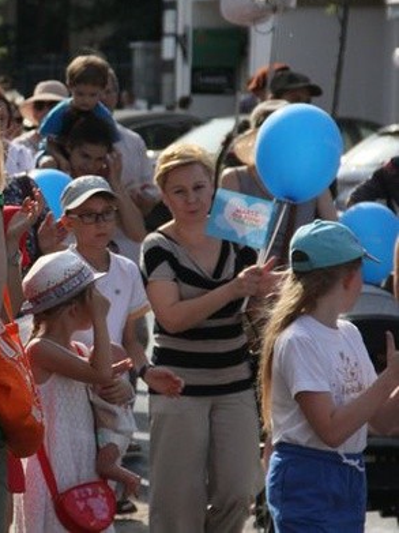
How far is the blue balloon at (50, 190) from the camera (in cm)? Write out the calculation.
Edge pixels: (33, 169), (60, 218)
Physical size ≈ 24.5 cm
Size in pixels = sqrt((60 - 33)^2 + (218 - 169)^2) = 56 px
Focal length ≈ 3710 px
Distance from the camera = focal length * physical size / size in pixels = 3710 * 24.5 / 56 = 1623.1 cm
